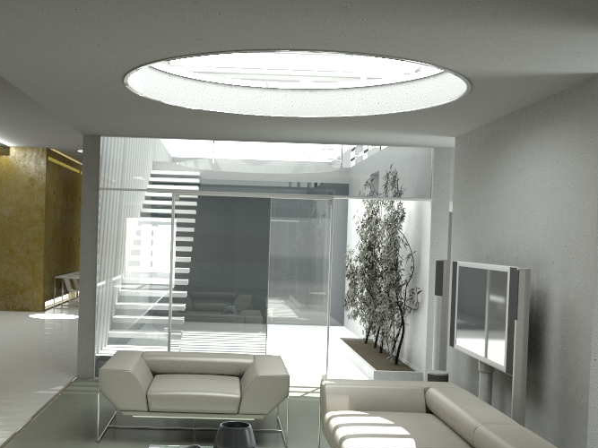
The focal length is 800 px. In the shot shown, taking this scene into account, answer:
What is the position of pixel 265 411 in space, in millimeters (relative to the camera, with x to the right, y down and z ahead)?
(-256, 1450, 6082)

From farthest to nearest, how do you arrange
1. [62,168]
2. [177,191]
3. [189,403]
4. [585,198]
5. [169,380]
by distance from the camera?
[62,168], [177,191], [169,380], [189,403], [585,198]

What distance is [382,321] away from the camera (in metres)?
9.70

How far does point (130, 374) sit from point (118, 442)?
548mm

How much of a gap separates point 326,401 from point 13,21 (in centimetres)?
328

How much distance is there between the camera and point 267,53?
5887 mm

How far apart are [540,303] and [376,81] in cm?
229

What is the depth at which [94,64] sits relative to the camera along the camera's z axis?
5.10 m

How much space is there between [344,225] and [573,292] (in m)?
9.84

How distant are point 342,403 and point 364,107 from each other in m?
2.58

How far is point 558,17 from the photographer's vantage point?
12.8ft

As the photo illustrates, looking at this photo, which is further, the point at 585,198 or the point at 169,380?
the point at 169,380

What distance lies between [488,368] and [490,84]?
2.30m

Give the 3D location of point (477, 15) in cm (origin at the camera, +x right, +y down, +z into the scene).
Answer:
(84, -98, 388)

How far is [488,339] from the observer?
6269 mm

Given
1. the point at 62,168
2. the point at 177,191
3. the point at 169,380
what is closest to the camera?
the point at 169,380

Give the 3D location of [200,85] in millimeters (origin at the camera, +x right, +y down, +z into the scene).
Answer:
(-835, -1168, 6723)

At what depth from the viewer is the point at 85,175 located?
869cm

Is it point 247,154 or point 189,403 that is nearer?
point 189,403

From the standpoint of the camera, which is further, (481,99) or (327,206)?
(327,206)

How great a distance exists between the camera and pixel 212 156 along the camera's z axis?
8.82 meters

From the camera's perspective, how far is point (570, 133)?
217 inches

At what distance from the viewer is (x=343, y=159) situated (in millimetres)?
8958
